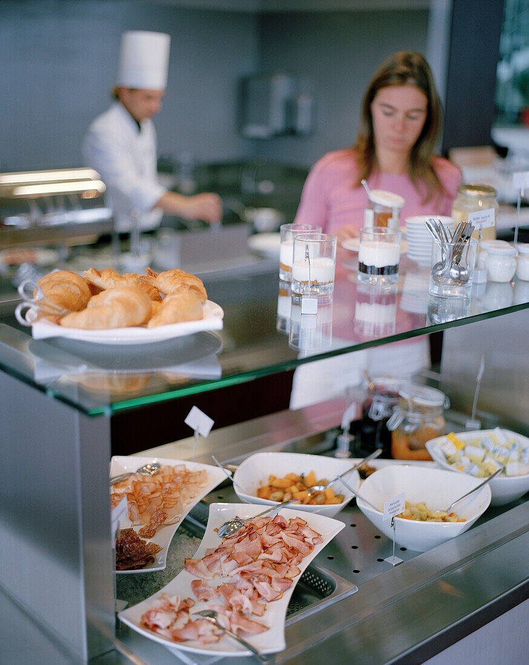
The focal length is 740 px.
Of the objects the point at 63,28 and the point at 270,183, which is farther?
the point at 270,183

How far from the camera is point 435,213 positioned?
2111 mm

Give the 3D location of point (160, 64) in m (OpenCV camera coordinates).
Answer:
(-0.50, -1.27, 3.52)

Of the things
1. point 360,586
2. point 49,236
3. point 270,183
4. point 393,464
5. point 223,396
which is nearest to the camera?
point 360,586

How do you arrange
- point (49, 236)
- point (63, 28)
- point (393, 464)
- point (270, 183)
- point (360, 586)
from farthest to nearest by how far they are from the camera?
point (270, 183)
point (63, 28)
point (49, 236)
point (393, 464)
point (360, 586)

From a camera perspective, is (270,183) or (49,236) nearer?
(49,236)

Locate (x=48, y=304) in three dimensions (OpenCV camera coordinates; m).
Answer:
(-0.26, -0.03, 0.89)

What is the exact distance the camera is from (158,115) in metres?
4.43

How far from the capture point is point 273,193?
471 cm

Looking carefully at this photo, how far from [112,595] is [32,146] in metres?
3.58

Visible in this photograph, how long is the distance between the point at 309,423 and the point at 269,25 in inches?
149

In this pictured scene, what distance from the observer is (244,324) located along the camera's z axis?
1023 millimetres

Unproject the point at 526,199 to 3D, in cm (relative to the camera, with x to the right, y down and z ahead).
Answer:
(150, -76, 424)

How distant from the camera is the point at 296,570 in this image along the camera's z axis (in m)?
1.00

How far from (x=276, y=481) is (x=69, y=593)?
0.48 meters

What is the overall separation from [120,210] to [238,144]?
1.75 meters

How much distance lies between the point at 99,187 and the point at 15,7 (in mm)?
993

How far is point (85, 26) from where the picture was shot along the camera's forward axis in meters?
4.03

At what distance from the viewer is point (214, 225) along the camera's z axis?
3.64 meters

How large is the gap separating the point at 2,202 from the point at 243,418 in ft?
6.32

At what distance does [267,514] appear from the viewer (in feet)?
3.82

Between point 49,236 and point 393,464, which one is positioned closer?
point 393,464

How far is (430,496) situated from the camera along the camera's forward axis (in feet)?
4.21
